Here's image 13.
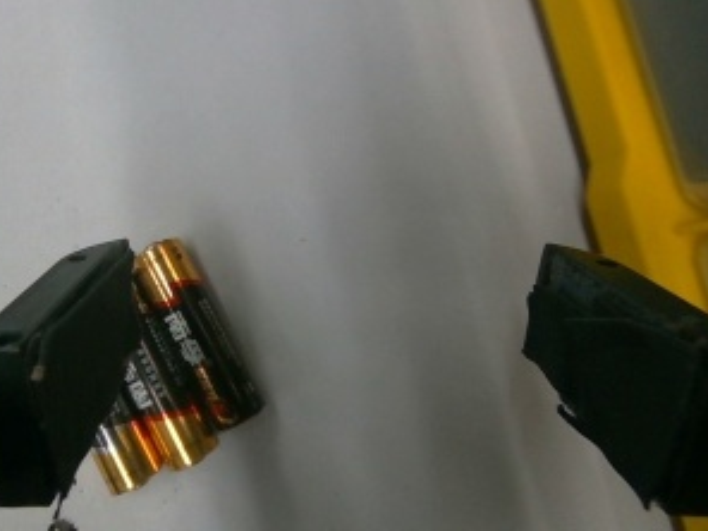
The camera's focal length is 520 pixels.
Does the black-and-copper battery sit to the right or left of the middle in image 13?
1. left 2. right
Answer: 1
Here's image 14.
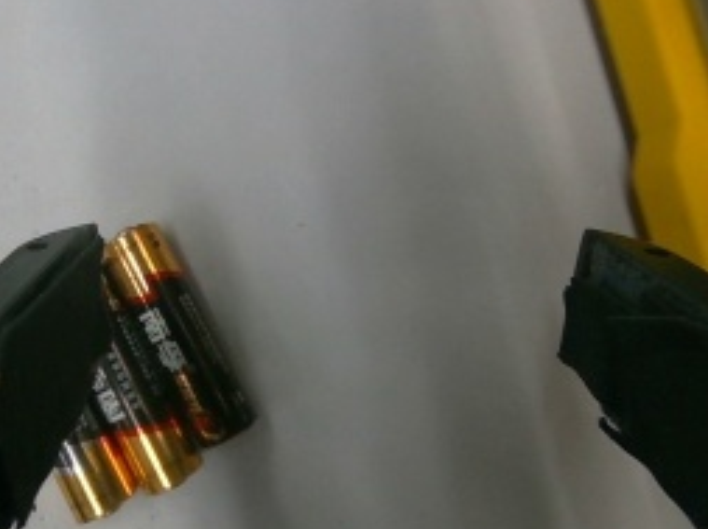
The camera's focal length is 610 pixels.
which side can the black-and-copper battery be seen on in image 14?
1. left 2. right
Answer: 1
